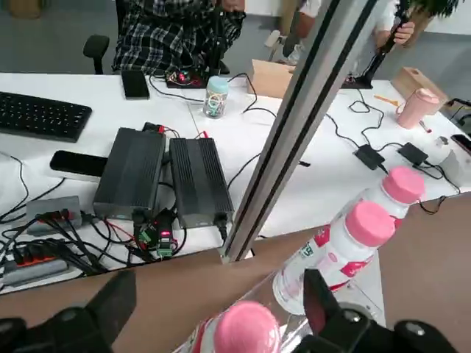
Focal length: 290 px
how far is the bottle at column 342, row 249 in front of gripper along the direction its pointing Approx. 11.3 centimetres.
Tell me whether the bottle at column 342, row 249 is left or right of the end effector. I'm going with right.
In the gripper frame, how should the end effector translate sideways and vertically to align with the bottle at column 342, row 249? The gripper should go 10.7 centimetres to the right and 2.9 centimetres down.
